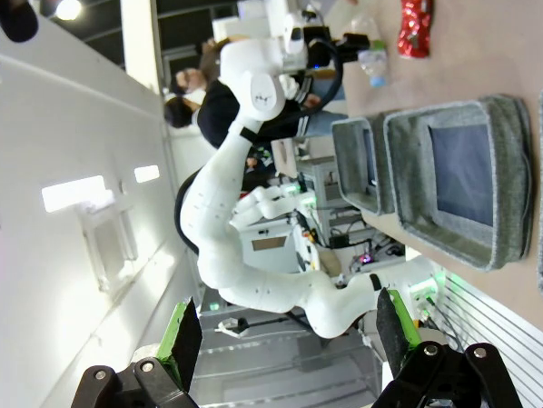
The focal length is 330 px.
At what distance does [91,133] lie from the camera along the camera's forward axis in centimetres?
287.7

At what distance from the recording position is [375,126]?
0.652 m

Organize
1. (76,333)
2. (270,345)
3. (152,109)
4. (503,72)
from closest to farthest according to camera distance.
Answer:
(503,72) → (76,333) → (270,345) → (152,109)

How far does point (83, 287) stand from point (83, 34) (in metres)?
4.422

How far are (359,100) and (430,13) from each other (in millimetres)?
441

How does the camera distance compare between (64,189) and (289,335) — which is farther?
(289,335)

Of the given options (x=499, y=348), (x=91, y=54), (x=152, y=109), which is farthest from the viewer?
(x=152, y=109)

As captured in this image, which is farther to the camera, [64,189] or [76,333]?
[64,189]

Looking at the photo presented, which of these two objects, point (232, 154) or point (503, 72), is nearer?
point (503, 72)

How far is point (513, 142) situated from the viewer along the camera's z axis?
1.049ft

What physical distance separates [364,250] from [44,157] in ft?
8.603

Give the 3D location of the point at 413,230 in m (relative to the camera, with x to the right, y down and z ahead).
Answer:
(0.262, 0.047, 0.576)

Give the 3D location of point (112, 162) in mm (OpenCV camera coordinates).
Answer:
(-1717, -460, 3301)

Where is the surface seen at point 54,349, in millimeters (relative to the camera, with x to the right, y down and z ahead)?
(-1391, 907, 1652)

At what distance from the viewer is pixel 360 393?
10.600 ft

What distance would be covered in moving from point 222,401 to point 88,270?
2.119 metres

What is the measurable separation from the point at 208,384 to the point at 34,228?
2.754 metres

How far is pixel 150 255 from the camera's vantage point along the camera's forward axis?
3.814m

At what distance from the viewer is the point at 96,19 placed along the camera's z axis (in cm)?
439.7

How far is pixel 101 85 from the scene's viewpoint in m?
3.211

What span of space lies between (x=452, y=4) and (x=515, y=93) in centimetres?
18.3

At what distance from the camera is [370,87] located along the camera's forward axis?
803mm

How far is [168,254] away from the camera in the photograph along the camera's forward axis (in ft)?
14.791
